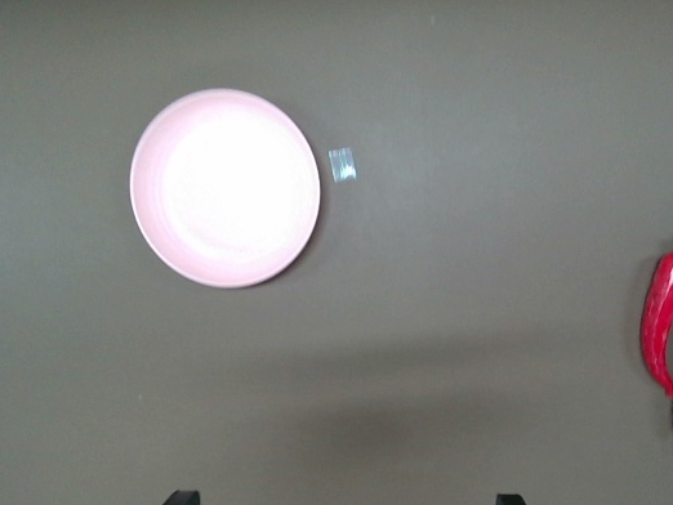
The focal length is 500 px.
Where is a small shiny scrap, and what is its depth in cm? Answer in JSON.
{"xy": [342, 165], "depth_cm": 53.0}
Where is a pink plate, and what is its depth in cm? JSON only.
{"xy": [224, 187], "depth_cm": 53.1}
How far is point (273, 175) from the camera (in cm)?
52.6
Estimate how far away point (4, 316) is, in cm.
56.3
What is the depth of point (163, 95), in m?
0.524
